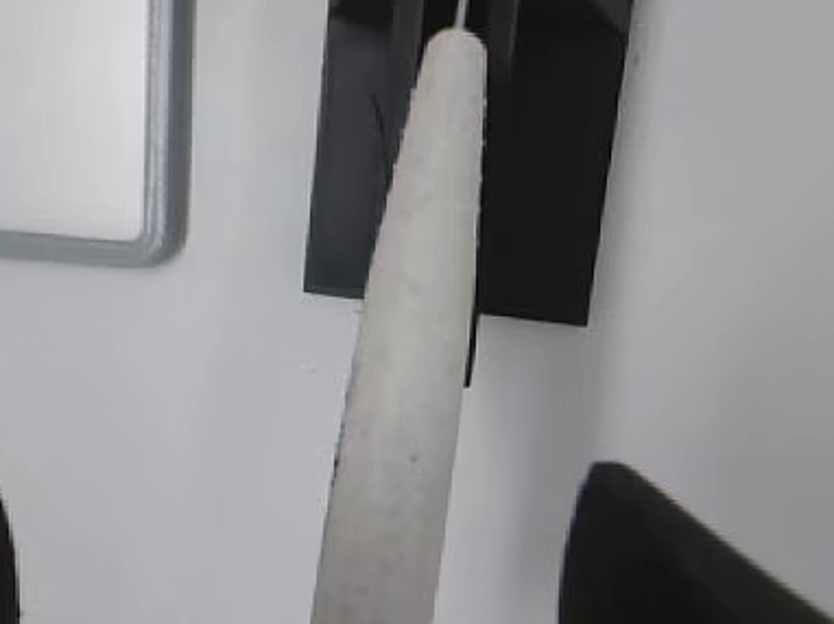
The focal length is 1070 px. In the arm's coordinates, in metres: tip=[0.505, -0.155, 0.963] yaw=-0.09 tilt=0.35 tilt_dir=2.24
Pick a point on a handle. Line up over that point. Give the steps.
Handle: pixel (398, 463)
Spot straight below the gripper: (360, 443)
Gap right in the image ≈ 0.006 m
Gap up in the image ≈ -0.003 m
Image right, in the arm's axes = (cos(yaw), sin(yaw)) = (cos(-0.09), sin(-0.09)) = (0.996, -0.090)
Image up, in the arm's axes = (-sin(yaw), cos(yaw)) = (0.090, 0.996)
Move = gap right × image right + gap up × image up = 0.006 × (0.996, -0.090) + (-0.003) × (0.090, 0.996) = (0.006, -0.004) m
New position = tip + move = (0.505, -0.155) + (0.006, -0.004) = (0.511, -0.159) m
Length of the move = √(0.006² + (-0.004)²) = 0.007 m
Already lined up (within 0.02 m)? 0.007 < 0.02, so yes
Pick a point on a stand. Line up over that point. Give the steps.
Stand: pixel (562, 112)
Spot straight below the gripper: (360, 443)
Gap right in the image ≈ 0.030 m
Gap up in the image ≈ 0.053 m
Image right, in the arm's axes = (cos(yaw), sin(yaw)) = (cos(-0.09), sin(-0.09)) = (0.996, -0.090)
Image up, in the arm's axes = (-sin(yaw), cos(yaw)) = (0.090, 0.996)
Move = gap right × image right + gap up × image up = 0.030 × (0.996, -0.090) + 0.053 × (0.090, 0.996) = (0.035, 0.050) m
New position = tip + move = (0.505, -0.155) + (0.035, 0.050) = (0.540, -0.105) m
Length of the move = √(0.035² + 0.050²) = 0.061 m
Already lined up (within 0.02 m)? 0.061 ≥ 0.02, so no
